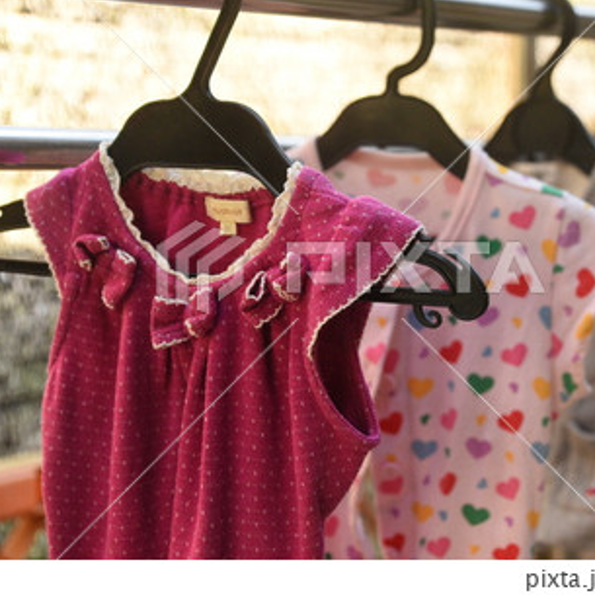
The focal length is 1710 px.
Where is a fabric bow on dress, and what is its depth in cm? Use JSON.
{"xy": [106, 266], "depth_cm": 91.3}
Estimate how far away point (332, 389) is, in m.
0.888
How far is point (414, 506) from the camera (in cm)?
103.8
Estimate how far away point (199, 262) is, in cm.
94.2
